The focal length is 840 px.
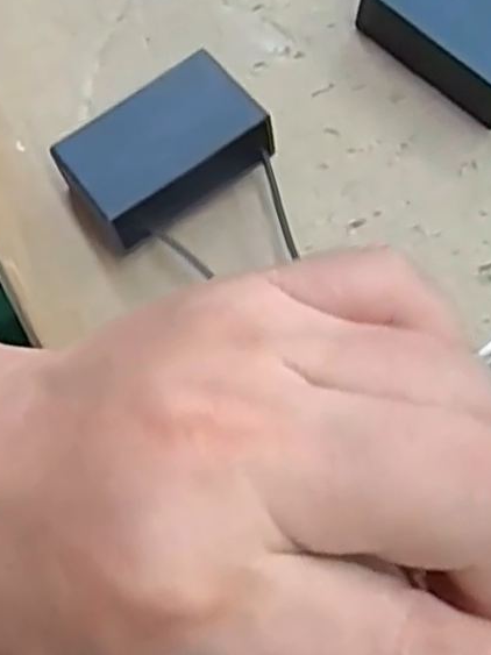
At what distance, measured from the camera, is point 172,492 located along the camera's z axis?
0.379ft

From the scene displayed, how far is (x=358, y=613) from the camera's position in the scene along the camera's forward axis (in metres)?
0.12

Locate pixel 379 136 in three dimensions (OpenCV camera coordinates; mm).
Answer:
(36, -52, 227)

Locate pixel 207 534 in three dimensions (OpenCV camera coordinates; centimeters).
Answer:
(-0.5, 2.8, 11.4)

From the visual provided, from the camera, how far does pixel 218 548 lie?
0.373ft

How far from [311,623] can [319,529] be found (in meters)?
0.01

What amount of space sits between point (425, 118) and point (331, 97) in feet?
0.09

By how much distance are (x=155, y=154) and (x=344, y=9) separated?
7.9 centimetres

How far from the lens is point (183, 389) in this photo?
123 mm

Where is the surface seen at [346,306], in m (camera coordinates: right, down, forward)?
(0.017, -0.004, 0.142)

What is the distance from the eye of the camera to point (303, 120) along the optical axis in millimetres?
227

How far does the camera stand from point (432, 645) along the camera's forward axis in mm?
124

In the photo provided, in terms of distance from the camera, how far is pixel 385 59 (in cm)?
23.3

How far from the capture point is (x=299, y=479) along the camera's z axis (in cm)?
11.8

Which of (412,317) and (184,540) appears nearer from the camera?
(184,540)

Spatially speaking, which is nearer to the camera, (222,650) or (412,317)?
(222,650)

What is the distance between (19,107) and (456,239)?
12.2 cm

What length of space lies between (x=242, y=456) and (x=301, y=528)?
0.01 meters

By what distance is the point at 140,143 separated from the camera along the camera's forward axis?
20.3 centimetres

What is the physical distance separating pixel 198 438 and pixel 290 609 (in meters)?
0.03
